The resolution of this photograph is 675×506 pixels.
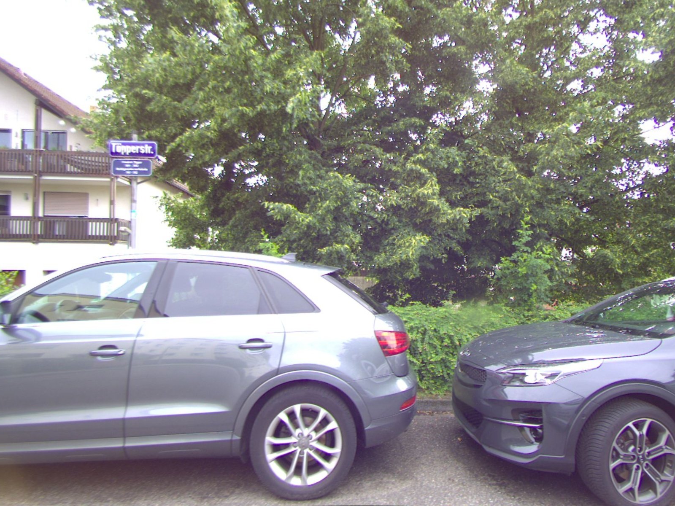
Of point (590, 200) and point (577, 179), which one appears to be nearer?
point (577, 179)

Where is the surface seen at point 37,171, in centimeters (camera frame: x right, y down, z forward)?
(-1286, -337, 1883)

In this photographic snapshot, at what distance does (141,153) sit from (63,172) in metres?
16.8

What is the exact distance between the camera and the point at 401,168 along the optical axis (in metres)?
6.90

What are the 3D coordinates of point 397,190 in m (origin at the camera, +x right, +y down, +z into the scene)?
(0.95, -0.93, 6.42)

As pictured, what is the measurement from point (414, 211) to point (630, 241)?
3.76m

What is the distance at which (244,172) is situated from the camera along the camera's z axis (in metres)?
9.05

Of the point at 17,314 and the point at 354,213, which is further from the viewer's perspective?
the point at 354,213

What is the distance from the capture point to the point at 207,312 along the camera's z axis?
382cm

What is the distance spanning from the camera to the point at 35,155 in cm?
1874

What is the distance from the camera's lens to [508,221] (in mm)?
6346

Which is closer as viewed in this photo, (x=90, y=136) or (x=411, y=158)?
(x=411, y=158)

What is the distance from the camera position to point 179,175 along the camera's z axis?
8.42m

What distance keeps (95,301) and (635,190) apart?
9622 mm

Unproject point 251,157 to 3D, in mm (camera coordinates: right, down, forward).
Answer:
(-1175, -1271, 5850)

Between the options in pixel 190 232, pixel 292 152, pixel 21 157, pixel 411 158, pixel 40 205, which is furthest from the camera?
pixel 40 205

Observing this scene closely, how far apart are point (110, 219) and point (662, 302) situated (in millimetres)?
19913

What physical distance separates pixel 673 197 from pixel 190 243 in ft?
35.1

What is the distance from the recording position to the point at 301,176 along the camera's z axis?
662 cm

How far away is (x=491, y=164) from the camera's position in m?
6.98

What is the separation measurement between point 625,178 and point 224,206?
9.27 meters

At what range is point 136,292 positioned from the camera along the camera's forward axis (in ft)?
9.48

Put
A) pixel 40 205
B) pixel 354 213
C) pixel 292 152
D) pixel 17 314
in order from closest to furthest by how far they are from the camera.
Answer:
pixel 17 314 < pixel 292 152 < pixel 354 213 < pixel 40 205
